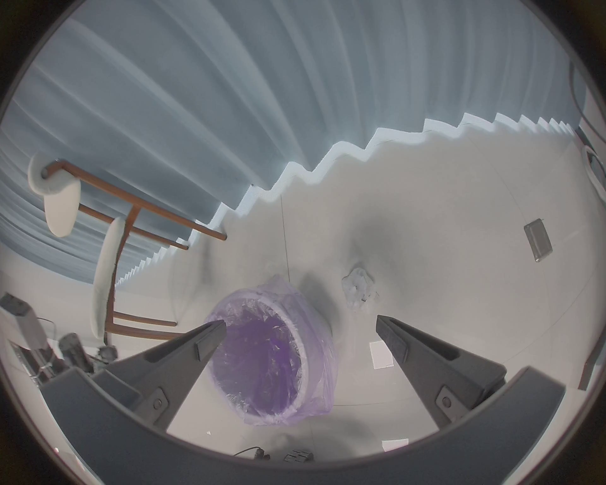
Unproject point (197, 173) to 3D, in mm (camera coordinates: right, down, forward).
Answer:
(-370, -244, 494)

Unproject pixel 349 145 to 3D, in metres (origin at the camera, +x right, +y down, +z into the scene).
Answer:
(0.182, -0.371, 0.557)

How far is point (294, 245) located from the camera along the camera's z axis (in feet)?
1.770

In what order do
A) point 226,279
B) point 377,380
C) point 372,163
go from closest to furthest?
point 377,380 → point 372,163 → point 226,279

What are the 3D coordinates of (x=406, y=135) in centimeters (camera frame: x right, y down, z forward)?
(39.6, -40.3, 48.5)

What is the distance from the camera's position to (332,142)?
22.05 inches

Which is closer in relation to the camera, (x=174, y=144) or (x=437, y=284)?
(x=437, y=284)

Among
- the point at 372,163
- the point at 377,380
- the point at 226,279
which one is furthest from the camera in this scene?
the point at 226,279

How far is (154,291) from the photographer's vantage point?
2.914 feet

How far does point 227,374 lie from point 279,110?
594 millimetres

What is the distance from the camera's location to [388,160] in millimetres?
495

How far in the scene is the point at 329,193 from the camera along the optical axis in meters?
0.551

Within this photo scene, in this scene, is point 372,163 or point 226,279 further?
point 226,279

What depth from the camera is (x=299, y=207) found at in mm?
582

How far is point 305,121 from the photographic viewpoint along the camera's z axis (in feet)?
1.394

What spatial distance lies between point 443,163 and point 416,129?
0.499 feet

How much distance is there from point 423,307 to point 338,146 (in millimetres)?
609

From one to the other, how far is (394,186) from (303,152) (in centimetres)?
31.0

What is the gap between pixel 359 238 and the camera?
45.4 cm

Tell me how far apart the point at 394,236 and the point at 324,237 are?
205 millimetres

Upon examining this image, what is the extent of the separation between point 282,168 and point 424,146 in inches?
21.53

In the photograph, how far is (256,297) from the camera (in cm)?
25.3

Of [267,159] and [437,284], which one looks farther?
[267,159]
